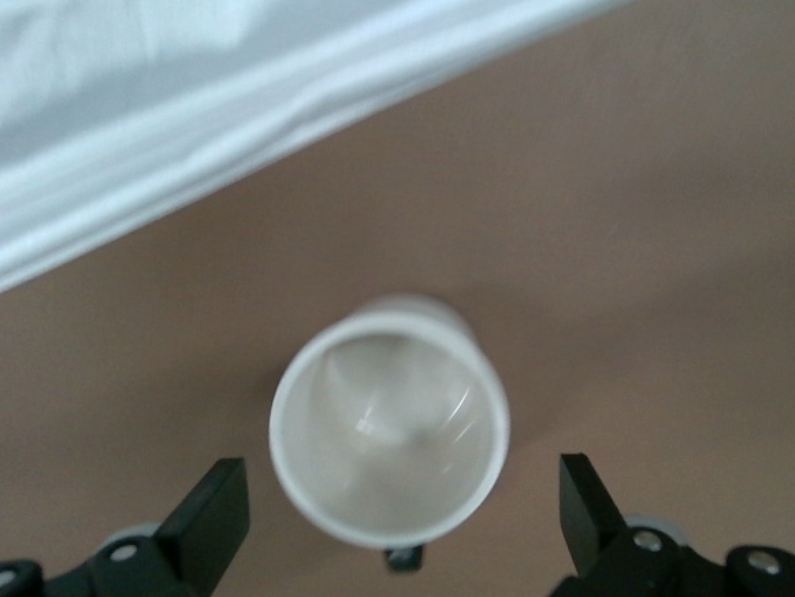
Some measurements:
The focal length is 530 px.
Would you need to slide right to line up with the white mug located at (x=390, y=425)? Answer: no
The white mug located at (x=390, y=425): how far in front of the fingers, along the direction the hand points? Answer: roughly 12.1 cm
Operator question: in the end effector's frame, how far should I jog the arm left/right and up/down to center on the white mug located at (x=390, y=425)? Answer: left by 1.5 cm, then down by 3.9 cm
